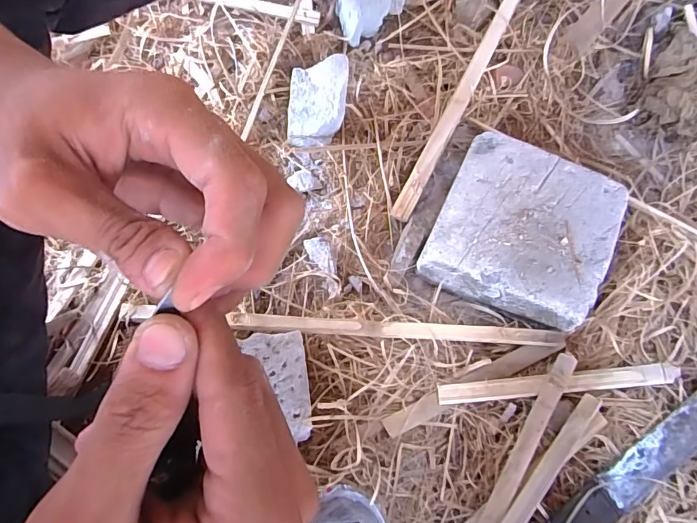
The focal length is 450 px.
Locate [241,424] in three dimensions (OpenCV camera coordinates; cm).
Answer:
(-3.2, 4.9, 13.4)

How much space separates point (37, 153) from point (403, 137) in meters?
0.55

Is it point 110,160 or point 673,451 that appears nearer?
point 110,160

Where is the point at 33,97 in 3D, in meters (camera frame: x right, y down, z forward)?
(-0.103, -0.054, 0.147)

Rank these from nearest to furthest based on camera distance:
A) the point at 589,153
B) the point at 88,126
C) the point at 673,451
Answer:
the point at 88,126
the point at 673,451
the point at 589,153

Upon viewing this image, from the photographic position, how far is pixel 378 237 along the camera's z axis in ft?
2.00

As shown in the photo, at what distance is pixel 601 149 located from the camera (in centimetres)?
68.0

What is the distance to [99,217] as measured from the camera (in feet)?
0.47

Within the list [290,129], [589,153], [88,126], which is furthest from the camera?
[589,153]

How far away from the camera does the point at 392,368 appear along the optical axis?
1.724 ft

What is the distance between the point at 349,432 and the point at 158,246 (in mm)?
416

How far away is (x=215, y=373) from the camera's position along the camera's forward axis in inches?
5.37

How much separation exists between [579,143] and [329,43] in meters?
0.41

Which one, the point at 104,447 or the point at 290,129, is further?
the point at 290,129

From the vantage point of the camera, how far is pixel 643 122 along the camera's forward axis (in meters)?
0.64

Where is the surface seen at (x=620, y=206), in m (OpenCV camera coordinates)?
(0.333, -0.068, 0.545)

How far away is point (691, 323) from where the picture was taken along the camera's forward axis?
53.8cm

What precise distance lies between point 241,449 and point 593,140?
2.384ft

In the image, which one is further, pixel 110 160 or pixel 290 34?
pixel 290 34

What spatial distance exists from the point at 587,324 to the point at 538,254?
0.12 metres

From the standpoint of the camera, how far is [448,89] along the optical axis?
2.200ft

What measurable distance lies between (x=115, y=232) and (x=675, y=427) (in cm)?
57.0

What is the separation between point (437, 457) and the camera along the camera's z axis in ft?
1.66
